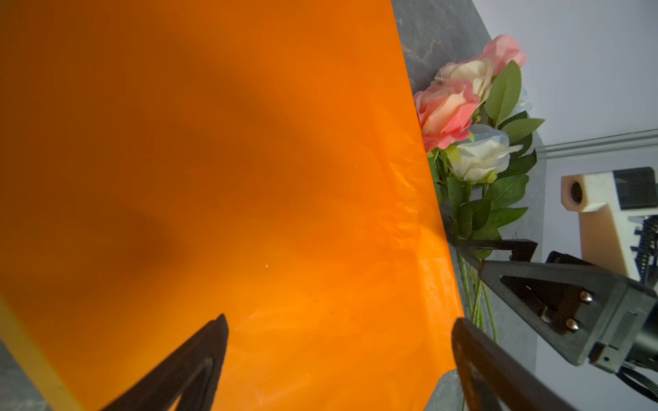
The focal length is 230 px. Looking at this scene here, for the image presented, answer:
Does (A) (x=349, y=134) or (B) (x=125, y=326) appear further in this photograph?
(A) (x=349, y=134)

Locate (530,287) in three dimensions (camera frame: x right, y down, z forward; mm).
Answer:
(178, 72, 209)

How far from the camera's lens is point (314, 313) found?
174mm

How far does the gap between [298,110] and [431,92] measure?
15.9 cm

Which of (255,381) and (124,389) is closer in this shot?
(124,389)

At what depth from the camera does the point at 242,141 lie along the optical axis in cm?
14.4

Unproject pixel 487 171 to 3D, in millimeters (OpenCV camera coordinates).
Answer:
(173, -32, 259)

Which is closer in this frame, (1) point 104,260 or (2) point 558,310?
(1) point 104,260

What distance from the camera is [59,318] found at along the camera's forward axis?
0.320 feet

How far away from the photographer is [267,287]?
0.152m

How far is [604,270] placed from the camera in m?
0.163

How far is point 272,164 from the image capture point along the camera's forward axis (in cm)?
15.6

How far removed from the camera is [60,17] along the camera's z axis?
99 millimetres

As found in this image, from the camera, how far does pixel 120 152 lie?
4.31 inches

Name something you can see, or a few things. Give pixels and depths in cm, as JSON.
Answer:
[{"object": "paper", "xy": [213, 160], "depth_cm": 13.4}]

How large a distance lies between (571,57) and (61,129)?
69.1cm

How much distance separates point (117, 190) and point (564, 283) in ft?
0.978

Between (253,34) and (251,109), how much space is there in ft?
0.150
